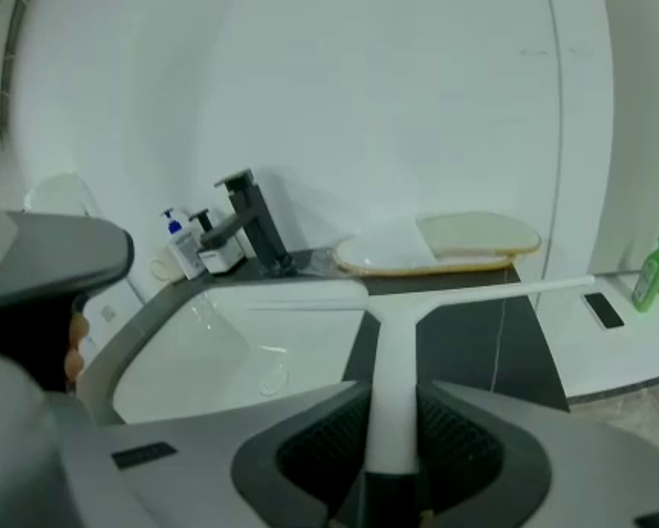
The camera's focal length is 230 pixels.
Operator: Depth of the sink at (x=207, y=360) from the viewer?
(A) 30.8cm (B) 12.9cm (C) 47.6cm (D) 20.0cm
Robot: C
Operator: In this picture, how far from the camera is the spot at pixel (x=399, y=101)?
(A) 13.1cm (B) 27.7cm
Robot: B
Operator: Compute the depth of the spot at pixel (x=438, y=156) in camera coordinates.
(A) 137.2cm (B) 63.9cm (C) 294.9cm (D) 29.7cm
Robot: D
Operator: The sink at (x=207, y=360) and the spot at pixel (x=548, y=205): distance?
(A) 71.4cm (B) 27.4cm (C) 17.0cm (D) 44.2cm
Robot: A
Operator: How much distance separates the camera from the spot at pixel (x=477, y=86)?
(A) 71.6cm (B) 39.6cm (C) 21.9cm
Robot: C
Operator: how far is the spot at pixel (x=508, y=81) from the spot at pixel (x=399, y=101) in real life
(A) 24.7cm (B) 15.6cm
Robot: B
